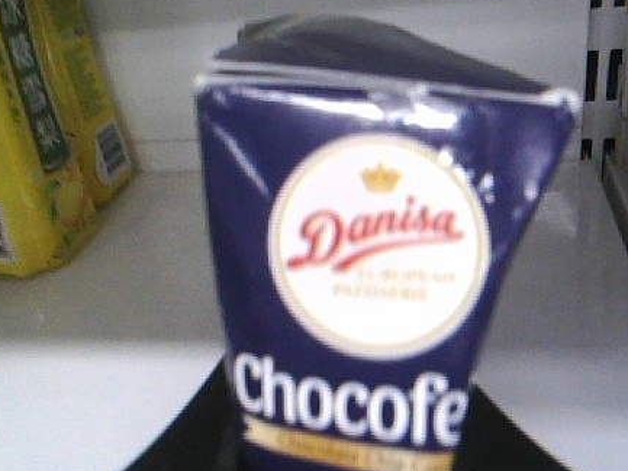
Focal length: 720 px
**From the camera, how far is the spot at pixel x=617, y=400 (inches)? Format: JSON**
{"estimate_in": 8.8}

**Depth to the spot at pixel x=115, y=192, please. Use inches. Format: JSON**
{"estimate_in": 15.9}

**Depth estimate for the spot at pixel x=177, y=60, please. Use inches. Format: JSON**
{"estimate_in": 15.8}

